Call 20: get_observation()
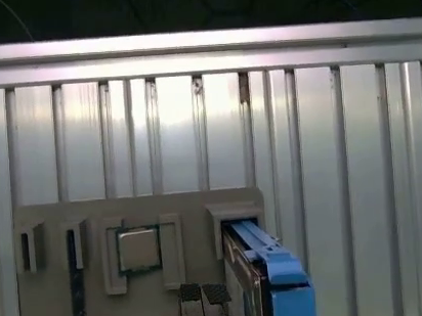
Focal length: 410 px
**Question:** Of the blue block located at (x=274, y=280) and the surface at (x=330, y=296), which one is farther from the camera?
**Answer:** surface at (x=330, y=296)

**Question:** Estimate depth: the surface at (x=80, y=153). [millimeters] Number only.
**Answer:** 338

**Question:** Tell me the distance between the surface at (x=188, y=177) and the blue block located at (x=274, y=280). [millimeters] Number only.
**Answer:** 172

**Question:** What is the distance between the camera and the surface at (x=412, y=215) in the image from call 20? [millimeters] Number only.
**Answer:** 371

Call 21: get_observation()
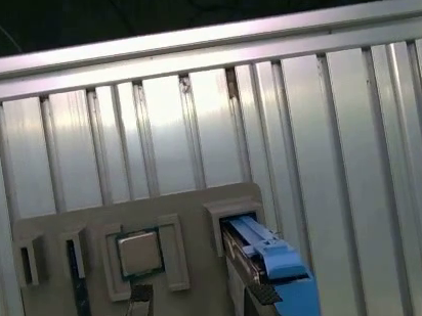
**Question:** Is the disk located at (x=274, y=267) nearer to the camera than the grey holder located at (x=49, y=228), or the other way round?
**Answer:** disk

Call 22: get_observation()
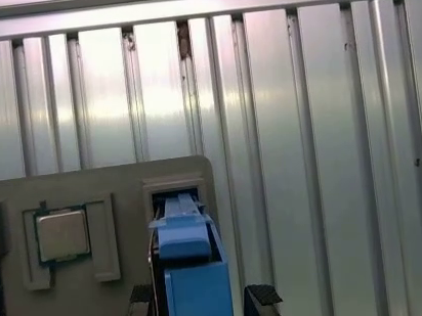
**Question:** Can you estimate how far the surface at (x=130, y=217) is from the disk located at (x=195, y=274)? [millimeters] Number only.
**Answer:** 154

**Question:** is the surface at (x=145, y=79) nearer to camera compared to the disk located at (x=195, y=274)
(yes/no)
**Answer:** no

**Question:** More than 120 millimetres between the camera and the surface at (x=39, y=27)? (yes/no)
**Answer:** yes

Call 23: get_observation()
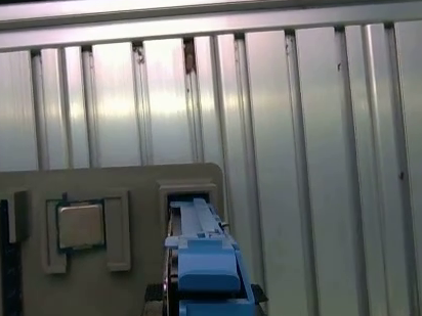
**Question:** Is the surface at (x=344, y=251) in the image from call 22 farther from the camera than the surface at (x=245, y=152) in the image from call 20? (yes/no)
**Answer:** no

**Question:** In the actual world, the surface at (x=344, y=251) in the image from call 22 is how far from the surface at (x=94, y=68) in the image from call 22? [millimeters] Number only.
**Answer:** 224

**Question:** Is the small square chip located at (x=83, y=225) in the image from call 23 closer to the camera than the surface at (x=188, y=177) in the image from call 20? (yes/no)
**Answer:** yes

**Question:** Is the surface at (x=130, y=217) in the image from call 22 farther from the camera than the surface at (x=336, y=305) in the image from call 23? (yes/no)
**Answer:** no

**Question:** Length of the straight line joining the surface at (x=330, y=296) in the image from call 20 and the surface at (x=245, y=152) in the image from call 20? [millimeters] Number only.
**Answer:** 145

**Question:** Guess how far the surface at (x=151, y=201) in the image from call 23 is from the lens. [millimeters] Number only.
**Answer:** 305

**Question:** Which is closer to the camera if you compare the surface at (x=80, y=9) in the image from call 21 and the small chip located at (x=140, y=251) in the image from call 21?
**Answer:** small chip located at (x=140, y=251) in the image from call 21

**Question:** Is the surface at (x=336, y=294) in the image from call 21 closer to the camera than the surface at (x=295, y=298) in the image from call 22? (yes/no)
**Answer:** no

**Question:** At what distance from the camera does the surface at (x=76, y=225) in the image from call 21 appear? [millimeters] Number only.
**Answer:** 326

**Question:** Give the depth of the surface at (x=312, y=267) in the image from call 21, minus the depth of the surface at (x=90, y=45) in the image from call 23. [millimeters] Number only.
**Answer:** 48

